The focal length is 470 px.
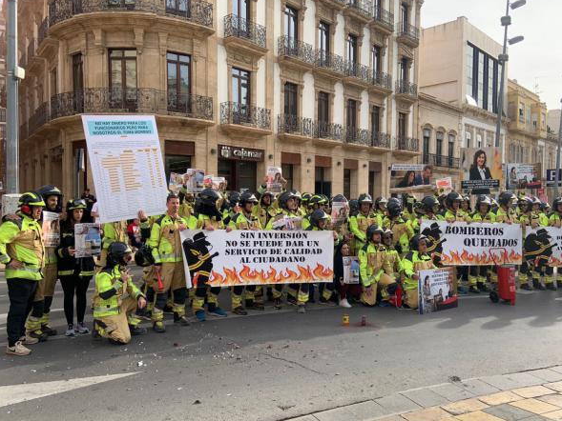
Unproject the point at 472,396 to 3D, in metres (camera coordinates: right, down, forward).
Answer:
(1.80, 1.75, 4.36)

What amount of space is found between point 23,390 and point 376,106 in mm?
28201

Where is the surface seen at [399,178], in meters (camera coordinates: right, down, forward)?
(7.57, -2.04, 29.91)

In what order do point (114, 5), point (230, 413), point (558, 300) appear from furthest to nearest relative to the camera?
point (114, 5) > point (558, 300) > point (230, 413)

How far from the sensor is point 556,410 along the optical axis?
13.1 feet

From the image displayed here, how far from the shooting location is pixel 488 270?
10230mm

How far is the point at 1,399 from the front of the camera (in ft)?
13.8

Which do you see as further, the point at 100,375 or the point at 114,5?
the point at 114,5

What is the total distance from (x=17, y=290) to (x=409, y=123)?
3086 cm

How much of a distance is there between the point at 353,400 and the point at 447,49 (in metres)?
40.7

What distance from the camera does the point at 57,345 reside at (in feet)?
18.9

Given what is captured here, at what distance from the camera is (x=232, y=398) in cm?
423

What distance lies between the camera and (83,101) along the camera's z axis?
1912 cm

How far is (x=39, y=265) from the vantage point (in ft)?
18.1

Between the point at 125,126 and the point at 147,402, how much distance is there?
3.58 m

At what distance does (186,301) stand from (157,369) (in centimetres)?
331

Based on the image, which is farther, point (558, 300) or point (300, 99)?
point (300, 99)

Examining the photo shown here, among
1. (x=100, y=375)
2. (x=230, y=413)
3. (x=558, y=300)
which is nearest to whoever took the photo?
(x=230, y=413)

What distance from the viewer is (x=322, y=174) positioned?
26714 mm

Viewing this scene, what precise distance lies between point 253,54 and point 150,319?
17.4 m

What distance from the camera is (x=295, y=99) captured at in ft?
80.4

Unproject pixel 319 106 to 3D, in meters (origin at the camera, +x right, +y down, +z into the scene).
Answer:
(2.10, -5.76, 25.82)

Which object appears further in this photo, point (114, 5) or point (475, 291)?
point (114, 5)
